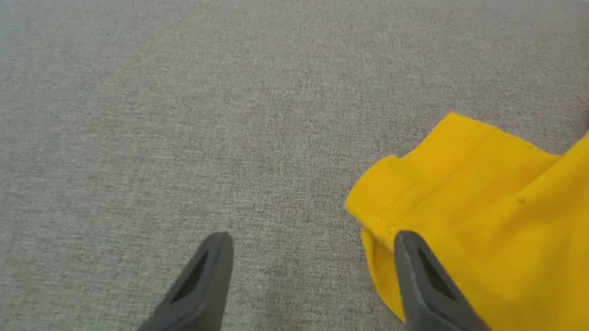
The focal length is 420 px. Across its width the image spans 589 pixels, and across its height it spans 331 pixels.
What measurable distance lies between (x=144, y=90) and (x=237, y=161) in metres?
0.073

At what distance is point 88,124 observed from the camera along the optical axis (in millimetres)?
199

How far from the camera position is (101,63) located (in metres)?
0.238

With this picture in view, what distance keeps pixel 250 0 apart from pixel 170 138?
0.507ft

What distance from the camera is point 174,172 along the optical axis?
0.575 ft

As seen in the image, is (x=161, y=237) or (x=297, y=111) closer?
(x=161, y=237)

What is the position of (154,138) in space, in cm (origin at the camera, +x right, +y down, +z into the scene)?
(-6.1, -1.2, 19.0)

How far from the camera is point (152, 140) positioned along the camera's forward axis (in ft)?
0.621

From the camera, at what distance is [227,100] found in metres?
0.207

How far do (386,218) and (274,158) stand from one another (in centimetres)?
5.6

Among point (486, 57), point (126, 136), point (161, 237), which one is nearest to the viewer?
point (161, 237)

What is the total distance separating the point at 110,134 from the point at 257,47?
96mm

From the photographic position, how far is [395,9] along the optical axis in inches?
11.47

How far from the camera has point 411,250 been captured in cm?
9.3

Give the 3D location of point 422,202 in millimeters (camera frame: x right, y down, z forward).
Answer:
(47, 14, 150)

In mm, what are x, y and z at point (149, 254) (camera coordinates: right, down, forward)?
(-51, 32, 150)

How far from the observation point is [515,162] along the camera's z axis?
6.26 inches

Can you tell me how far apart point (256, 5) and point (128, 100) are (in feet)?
0.414

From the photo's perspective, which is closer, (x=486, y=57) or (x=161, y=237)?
(x=161, y=237)

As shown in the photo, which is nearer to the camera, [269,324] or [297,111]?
[269,324]

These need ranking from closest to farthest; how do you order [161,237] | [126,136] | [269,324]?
[269,324]
[161,237]
[126,136]

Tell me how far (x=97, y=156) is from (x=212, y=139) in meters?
0.048

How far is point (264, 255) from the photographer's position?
147 millimetres
